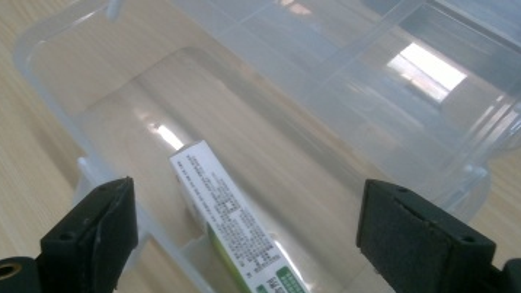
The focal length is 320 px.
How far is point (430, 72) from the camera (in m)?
0.36
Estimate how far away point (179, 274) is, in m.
0.27
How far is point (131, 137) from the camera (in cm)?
32.8
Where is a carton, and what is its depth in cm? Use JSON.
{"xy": [230, 219], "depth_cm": 18.9}
